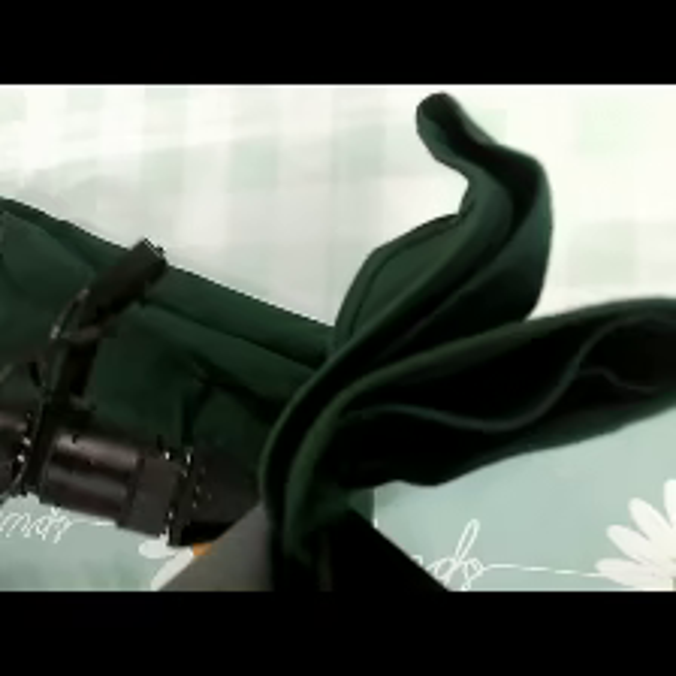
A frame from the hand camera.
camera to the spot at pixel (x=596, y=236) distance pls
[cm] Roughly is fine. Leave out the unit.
43

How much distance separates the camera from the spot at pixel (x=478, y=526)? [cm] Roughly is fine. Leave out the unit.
43

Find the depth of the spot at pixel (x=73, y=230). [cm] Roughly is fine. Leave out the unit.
55

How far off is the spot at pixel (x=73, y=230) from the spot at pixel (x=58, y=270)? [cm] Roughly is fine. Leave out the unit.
7

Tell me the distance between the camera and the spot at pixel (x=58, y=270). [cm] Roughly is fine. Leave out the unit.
50

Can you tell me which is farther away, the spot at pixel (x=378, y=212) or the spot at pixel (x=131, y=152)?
spot at pixel (x=131, y=152)

